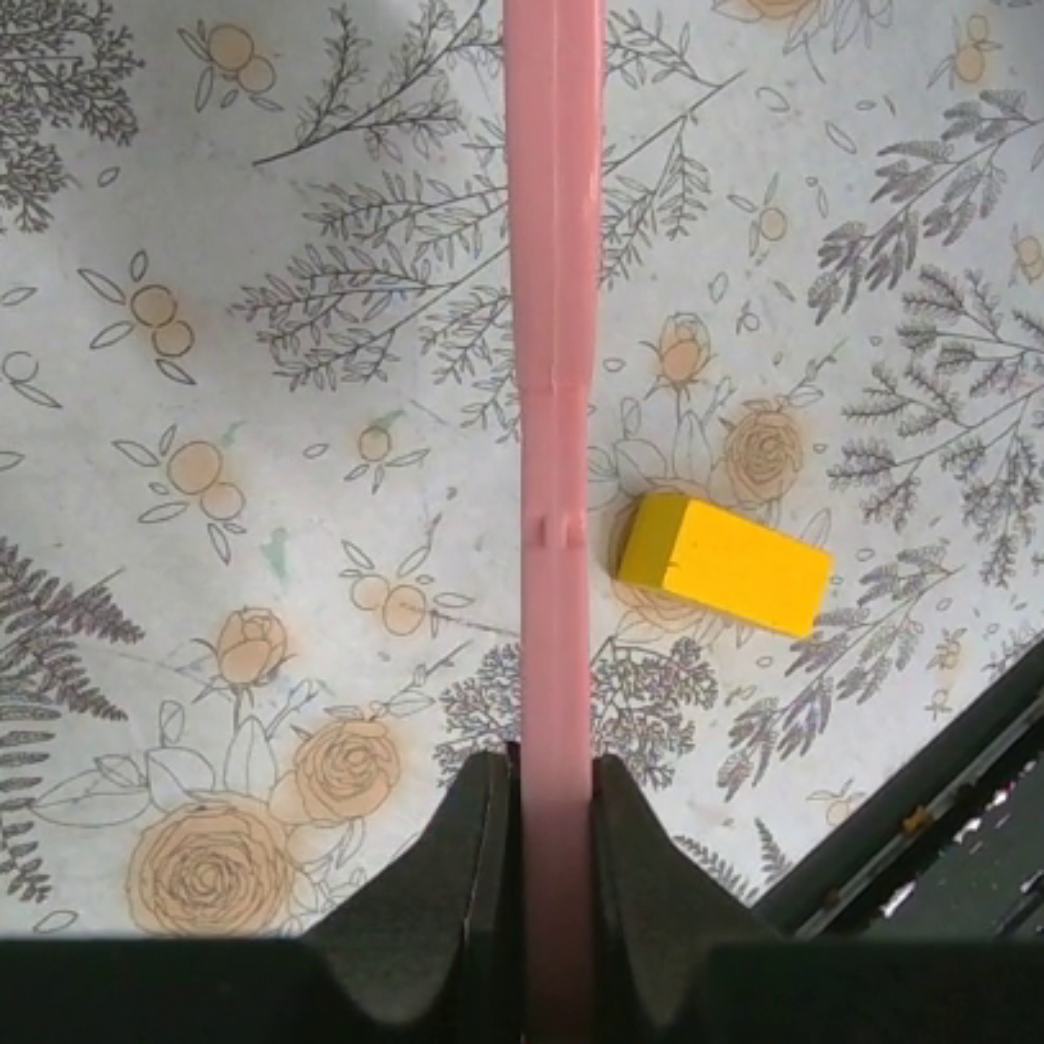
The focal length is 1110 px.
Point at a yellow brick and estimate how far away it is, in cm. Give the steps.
Position in the image: (724, 563)
Edge pixels: (621, 529), (825, 592)
Size in pixels = sqrt((825 - 621)^2 + (592 - 529)^2) = 214 px
Physical size ≈ 5.8 cm
Distance from the camera = focal length * physical size / size in pixels = 1110 * 5.8 / 214 = 30.1 cm
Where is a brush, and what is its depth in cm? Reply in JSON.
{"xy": [555, 386], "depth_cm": 11.7}
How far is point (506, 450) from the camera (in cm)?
28.8
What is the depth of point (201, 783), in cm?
26.5
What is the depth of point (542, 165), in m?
0.111
